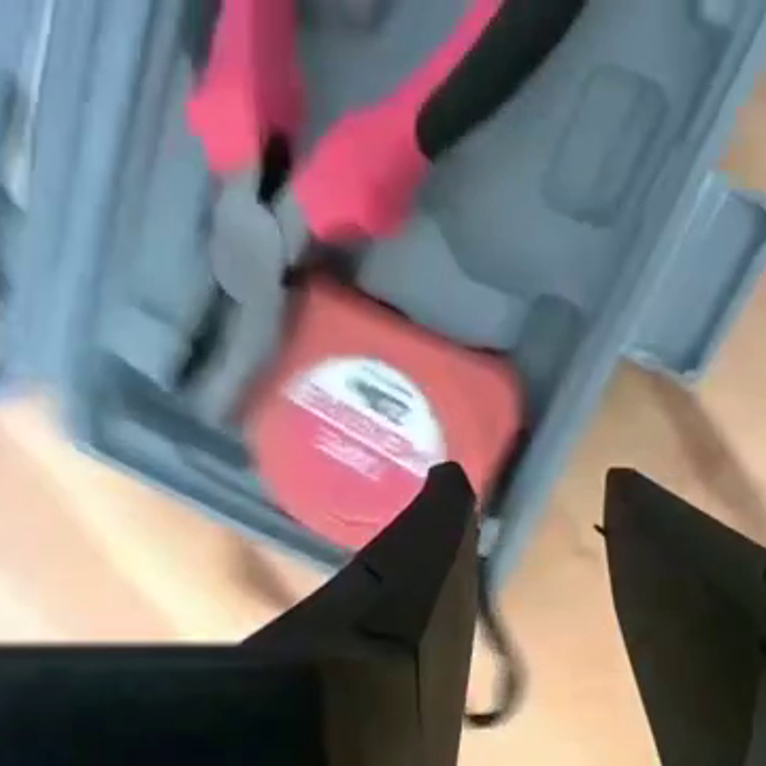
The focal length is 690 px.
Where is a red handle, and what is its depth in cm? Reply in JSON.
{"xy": [247, 96], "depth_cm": 14.3}
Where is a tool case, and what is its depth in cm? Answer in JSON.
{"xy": [577, 254], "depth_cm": 15.3}
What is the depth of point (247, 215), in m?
0.152
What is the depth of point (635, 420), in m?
0.172
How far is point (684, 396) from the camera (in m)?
0.168
